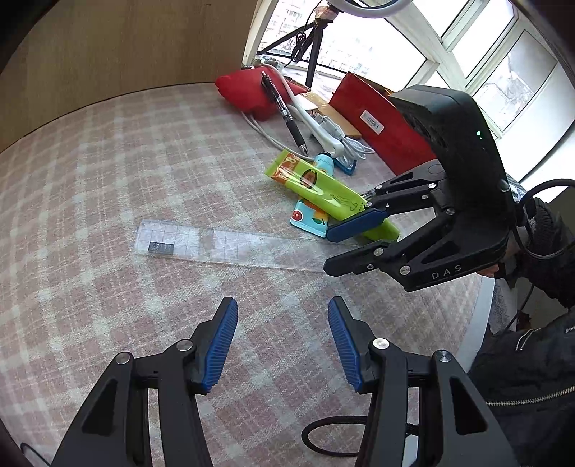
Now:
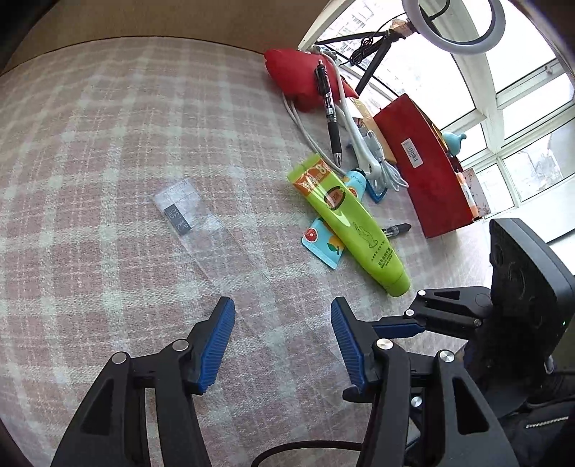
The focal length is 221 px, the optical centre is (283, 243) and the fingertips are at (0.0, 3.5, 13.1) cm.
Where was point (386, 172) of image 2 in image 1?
[349, 146]
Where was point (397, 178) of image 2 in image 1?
[361, 148]
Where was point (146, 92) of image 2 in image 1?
[131, 146]
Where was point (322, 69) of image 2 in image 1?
[267, 80]
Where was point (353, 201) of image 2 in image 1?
[325, 178]
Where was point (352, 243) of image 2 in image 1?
[334, 211]
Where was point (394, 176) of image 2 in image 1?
[358, 148]
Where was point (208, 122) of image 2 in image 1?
[188, 155]
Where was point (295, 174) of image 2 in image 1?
[271, 170]
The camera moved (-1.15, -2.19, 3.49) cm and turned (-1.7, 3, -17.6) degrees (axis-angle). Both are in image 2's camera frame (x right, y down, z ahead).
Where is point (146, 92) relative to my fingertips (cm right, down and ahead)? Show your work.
Same point in image 1: (131, 146)
Lens distortion: too large to triangulate
Depth by eye ≈ 13.1 cm
Right of the camera ≈ -12.0 cm
Down from the camera ≈ -13.2 cm
From the fingertips = (right, down, depth) - fingertips = (-12.0, -13.2, 13.1) - (0.0, 3.5, 13.1) = (-12.0, -16.7, 0.0) cm
If I closed now, would that point be between the fingertips? no
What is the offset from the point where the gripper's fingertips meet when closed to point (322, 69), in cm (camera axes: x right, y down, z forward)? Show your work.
Same point in image 1: (267, 80)
Lens distortion: too large to triangulate
Depth by eye ≈ 20.0 cm
Right of the camera ≈ 4.6 cm
Down from the camera ≈ -20.7 cm
From the fingertips = (right, down, depth) - fingertips = (4.6, -20.7, 20.0) - (0.0, 3.5, 13.1) = (4.6, -24.2, 6.9) cm
If I closed now, would that point be between the fingertips? no
